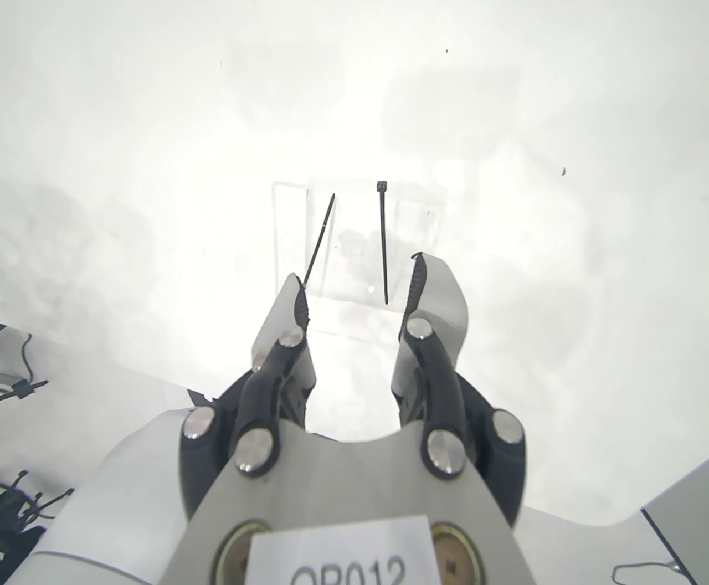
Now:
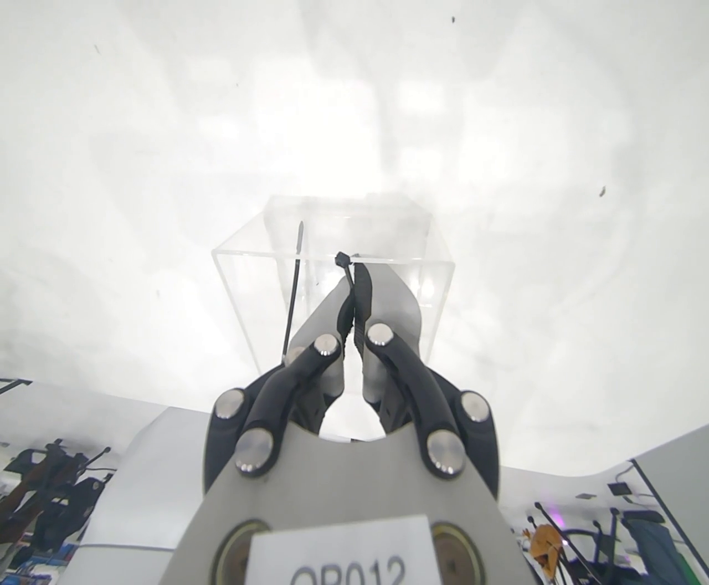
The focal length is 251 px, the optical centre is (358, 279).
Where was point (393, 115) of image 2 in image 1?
[406, 117]
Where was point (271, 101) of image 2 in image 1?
[326, 105]
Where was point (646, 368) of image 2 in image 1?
[637, 365]
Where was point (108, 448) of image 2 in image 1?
[71, 490]
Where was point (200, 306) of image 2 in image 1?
[235, 269]
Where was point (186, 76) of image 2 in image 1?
[276, 88]
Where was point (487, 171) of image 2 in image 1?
[472, 160]
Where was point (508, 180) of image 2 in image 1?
[487, 167]
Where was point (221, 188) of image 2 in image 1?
[278, 164]
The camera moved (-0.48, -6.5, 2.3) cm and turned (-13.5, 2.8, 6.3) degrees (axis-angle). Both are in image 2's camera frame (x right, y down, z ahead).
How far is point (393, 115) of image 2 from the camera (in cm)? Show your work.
Same point in image 1: (406, 117)
Lens distortion: small
Corrected for the turn = (406, 117) rotated by (13.5, -2.8, -6.3) degrees = (377, 13)
Shift in y = 13 - 115 = -102 px
Pixels from centre = 13 - 279 = -266 px
Depth = (focal length * move down - pixels from centre * move ahead) / shift = (251 * (-6.5) - (-266) * 2.3) / (-102) = (-1631.5 - (-611.8)) / (-102) = -1019.7 / (-102) = 10.0 cm
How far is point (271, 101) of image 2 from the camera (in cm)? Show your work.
Same point in image 1: (326, 105)
Lens distortion: small
Corrected for the turn = (326, 105) rotated by (13.5, -2.8, -6.3) degrees = (277, 2)
Shift in y = 2 - 101 = -99 px
Pixels from centre = 2 - 279 = -277 px
Depth = (focal length * move down - pixels from centre * move ahead) / shift = (251 * (-6.5) - (-277) * 2.3) / (-99) = (-1631.5 - (-637.1)) / (-99) = -994.4 / (-99) = 10.0 cm
